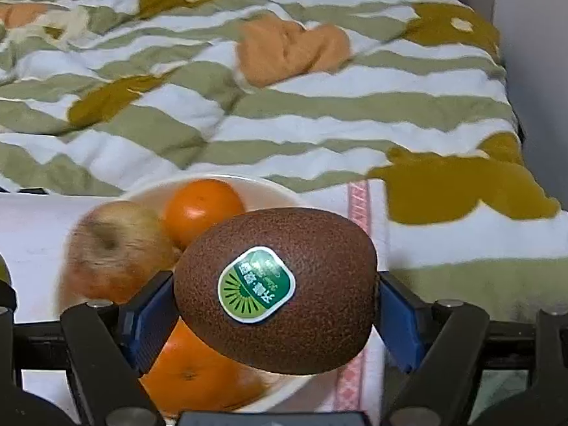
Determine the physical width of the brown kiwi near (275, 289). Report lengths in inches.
2.1
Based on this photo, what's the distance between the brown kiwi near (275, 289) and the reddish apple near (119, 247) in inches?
7.7
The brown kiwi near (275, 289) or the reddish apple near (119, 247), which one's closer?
brown kiwi
